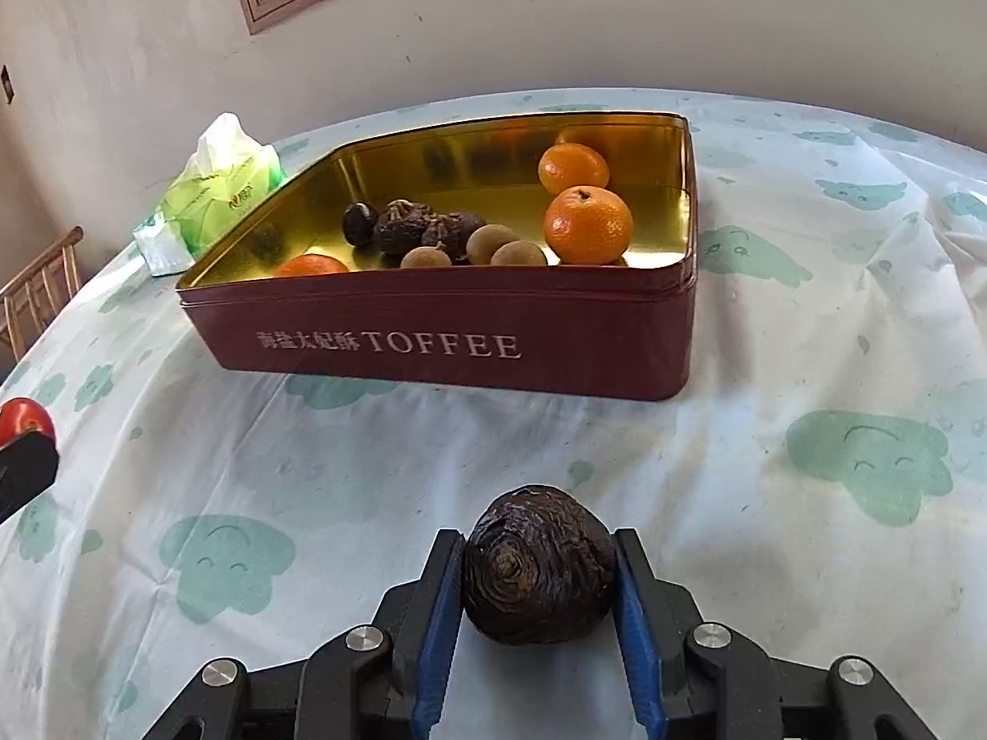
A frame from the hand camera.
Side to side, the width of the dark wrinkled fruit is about 0.035 m.
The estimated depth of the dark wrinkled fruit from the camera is 0.104 m.
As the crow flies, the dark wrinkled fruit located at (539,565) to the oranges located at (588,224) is 0.151 m.
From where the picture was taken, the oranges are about 0.199 m away.
